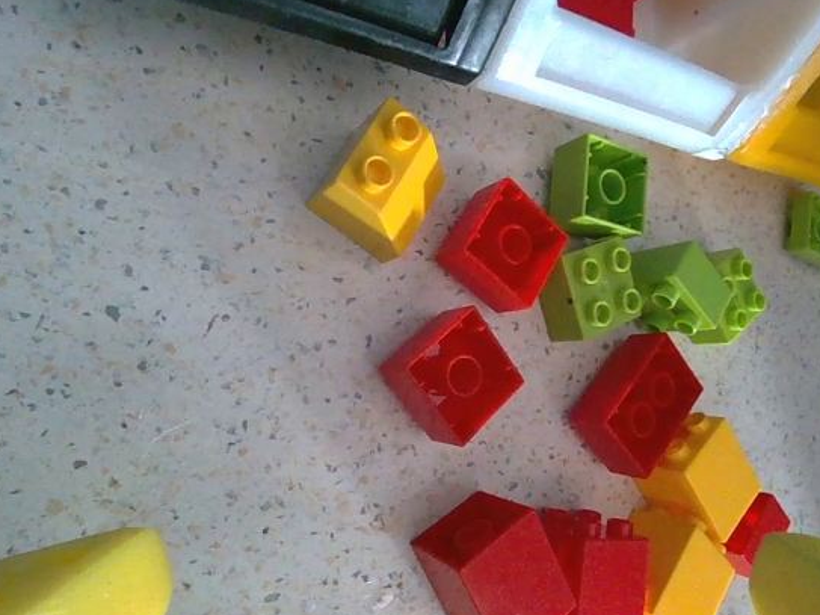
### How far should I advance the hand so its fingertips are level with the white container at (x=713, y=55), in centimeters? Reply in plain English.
The fingertips would draw even with the white container at (x=713, y=55) after a forward move of 19.8 cm.

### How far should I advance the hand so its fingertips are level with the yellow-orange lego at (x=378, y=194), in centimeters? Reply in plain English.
The fingertips would draw even with the yellow-orange lego at (x=378, y=194) after a forward move of 9.6 cm.

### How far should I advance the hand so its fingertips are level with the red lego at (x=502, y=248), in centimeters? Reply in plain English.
The fingertips would draw even with the red lego at (x=502, y=248) after a forward move of 11.8 cm.

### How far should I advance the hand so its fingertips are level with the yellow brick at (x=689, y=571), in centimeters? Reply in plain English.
The fingertips would draw even with the yellow brick at (x=689, y=571) after a forward move of 9.0 cm.

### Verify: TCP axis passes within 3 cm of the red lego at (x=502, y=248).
yes

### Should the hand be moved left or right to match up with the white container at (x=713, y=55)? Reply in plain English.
From the hand's current position, the white container at (x=713, y=55) is to the right.

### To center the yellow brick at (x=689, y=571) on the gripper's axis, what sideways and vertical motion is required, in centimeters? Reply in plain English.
The in-plane displacement from the gripper axis to the yellow brick at (x=689, y=571) amounts to 8.6 cm to the right and 10.1 cm down.

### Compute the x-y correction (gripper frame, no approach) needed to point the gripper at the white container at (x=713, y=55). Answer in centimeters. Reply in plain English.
To line the gripper up with the white container at (x=713, y=55) in its own frame, it should move 10.2 cm to the right and 7.0 cm up.

